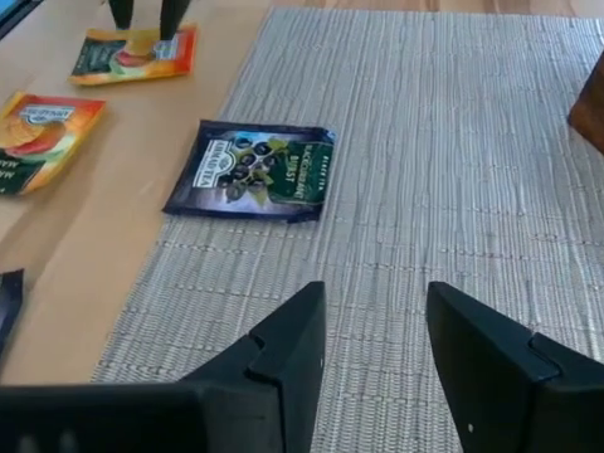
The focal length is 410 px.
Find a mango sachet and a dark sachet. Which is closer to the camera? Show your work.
Mango sachet: at (126, 55), depth ≈ 27.2 cm
Dark sachet: at (254, 176), depth ≈ 20.9 cm
Compare the depths: 20.9 < 27.2
Closer: dark sachet
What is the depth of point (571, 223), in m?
0.192
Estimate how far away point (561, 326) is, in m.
0.162
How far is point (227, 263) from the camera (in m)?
0.181
